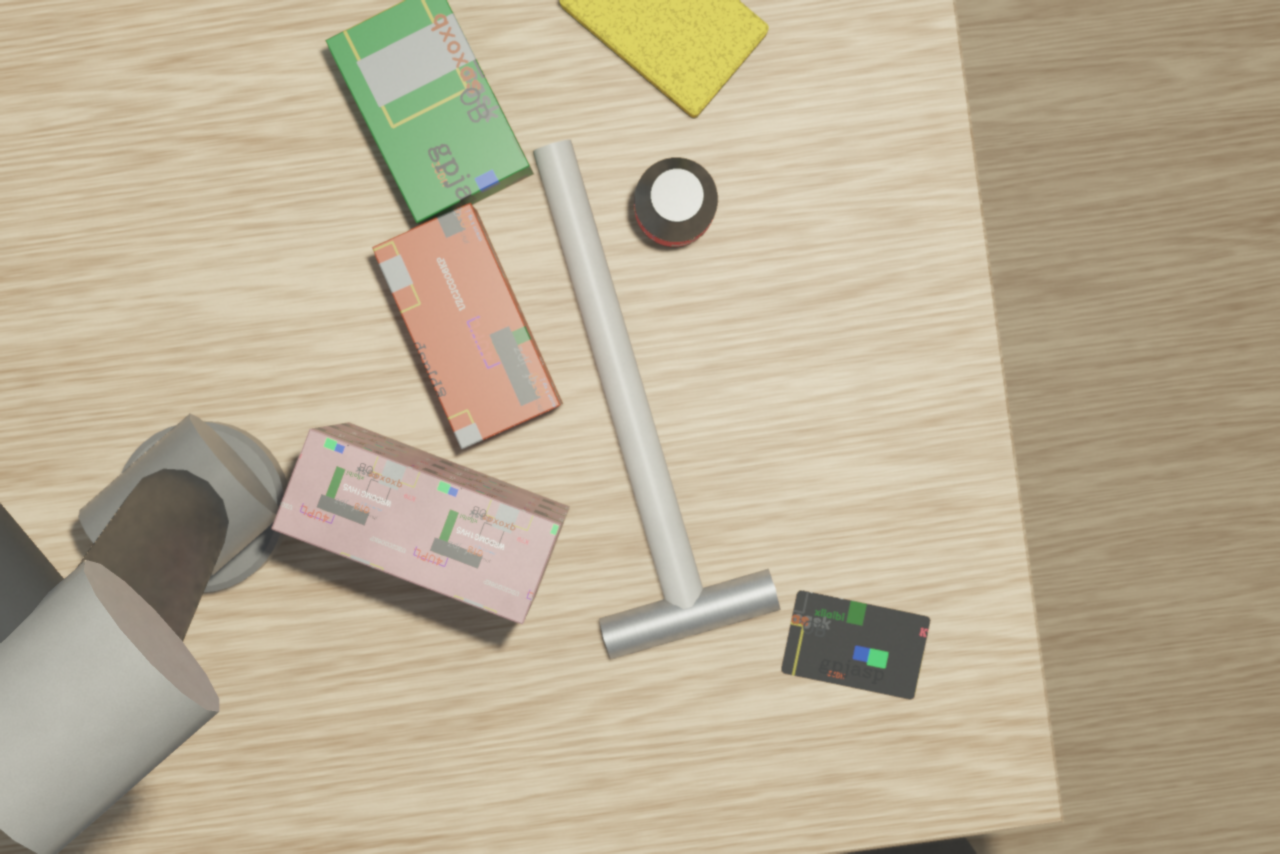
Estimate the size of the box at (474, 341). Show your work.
Actual size ≈ 13.2 cm
Opposite edges: (422, 224), (512, 426)
Size in the image = √((512 − 422)² + (426 − 224)²) = 221 px
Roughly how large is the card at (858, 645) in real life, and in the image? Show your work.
Actual size ≈ 8.5 cm
Opposite edges: (789, 631), (922, 658)
Size in the image = √((922 − 789)² + (658 − 631)²) = 136 px
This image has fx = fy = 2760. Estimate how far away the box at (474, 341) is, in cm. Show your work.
Depth = focal length × actual size / size in the image = 2760 × 13.2 / 221 = 164.9 cm
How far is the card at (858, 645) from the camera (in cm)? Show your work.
Depth = focal length × actual size / size in the image = 2760 × 8.5 / 136 = 172.5 cm
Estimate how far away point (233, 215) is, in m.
1.723
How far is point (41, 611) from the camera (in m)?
1.079
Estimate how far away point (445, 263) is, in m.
1.651
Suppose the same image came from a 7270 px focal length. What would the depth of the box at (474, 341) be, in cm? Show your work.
Depth = focal length × actual size / size in the image = 7270 × 13.2 / 221 = 434.2 cm
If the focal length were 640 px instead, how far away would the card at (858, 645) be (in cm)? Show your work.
Depth = focal length × actual size / size in the image = 640 × 8.5 / 136 = 40.0 cm
